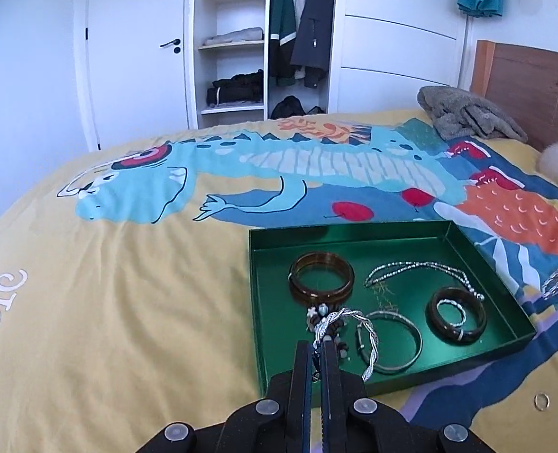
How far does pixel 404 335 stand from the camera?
0.262 metres

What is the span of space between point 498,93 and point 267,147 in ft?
3.579

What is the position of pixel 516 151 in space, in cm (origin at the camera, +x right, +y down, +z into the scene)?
(62.9, -24.0, 58.7)

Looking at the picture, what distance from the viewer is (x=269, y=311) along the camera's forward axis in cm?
29.9

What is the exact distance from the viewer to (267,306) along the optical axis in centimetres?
30.3

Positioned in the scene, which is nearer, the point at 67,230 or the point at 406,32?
the point at 67,230

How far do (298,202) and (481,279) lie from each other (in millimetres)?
308

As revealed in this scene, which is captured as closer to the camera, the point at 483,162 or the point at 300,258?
the point at 300,258

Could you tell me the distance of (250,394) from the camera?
0.221m

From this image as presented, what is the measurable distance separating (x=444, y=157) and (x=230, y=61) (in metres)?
1.579

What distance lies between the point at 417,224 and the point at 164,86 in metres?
2.071

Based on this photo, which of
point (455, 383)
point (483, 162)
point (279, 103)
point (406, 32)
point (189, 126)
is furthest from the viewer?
point (189, 126)

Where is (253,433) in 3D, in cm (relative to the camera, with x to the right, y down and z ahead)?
(-0.8, 5.2, 6.1)

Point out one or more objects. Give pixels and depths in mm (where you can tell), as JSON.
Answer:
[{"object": "green tray", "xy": [489, 357], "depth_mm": 211}, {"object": "bed", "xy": [119, 328], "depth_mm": 276}, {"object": "small ring", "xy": [542, 402]}]

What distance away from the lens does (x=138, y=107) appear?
1.913m

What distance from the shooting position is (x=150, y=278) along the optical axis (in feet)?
1.124

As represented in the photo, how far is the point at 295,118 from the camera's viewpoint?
3.590 ft

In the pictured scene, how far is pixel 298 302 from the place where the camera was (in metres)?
0.307
